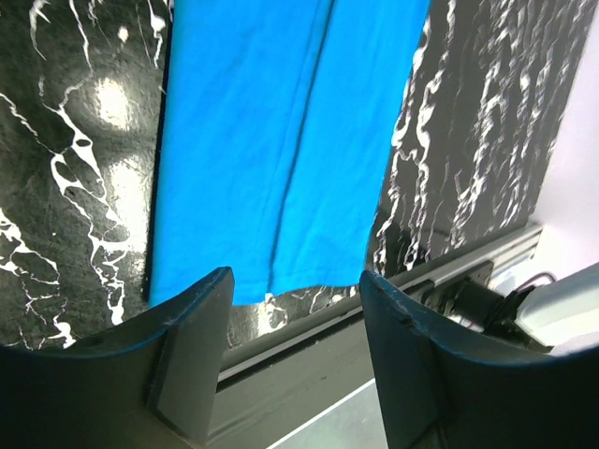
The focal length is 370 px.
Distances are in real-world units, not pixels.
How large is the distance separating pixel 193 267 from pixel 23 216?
0.365ft

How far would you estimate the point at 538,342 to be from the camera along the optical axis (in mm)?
457

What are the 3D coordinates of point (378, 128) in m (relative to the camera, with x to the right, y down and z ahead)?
(0.074, -0.095, 0.349)

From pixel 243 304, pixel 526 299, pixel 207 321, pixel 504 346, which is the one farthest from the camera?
pixel 526 299

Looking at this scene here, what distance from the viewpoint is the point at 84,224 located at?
226 mm

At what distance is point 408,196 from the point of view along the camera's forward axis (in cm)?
42.7

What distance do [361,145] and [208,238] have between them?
167mm

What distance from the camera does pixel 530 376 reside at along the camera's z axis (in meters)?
0.044

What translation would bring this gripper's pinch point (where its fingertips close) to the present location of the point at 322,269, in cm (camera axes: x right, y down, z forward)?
(2.4, 2.3, 22.1)

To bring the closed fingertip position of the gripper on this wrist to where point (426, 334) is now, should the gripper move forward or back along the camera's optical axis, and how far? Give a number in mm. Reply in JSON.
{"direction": "back", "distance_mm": 69}

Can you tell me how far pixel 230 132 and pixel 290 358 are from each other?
0.253m

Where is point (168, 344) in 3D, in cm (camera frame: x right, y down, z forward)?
(-2.8, 2.4, 7.6)

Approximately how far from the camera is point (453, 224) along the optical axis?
0.517 m

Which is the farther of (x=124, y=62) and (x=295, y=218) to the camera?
(x=295, y=218)

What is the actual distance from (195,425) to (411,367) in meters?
0.059

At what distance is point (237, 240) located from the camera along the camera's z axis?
29.5 centimetres

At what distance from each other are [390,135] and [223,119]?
0.600 ft

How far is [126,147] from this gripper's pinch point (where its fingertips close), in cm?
14.8

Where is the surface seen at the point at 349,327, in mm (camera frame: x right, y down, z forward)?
(59, 122, 444)

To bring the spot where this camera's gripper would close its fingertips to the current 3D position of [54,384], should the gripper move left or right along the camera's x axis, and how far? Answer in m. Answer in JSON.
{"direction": "left", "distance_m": 0.030}

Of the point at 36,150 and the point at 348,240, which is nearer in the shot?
the point at 36,150

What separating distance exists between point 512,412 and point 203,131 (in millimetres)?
238

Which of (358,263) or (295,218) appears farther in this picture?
(358,263)

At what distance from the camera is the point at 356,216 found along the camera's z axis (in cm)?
37.4

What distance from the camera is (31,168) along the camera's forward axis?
0.655ft

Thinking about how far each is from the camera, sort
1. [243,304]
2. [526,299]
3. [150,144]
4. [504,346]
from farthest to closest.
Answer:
[526,299]
[243,304]
[150,144]
[504,346]

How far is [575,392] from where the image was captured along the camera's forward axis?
0.038 metres
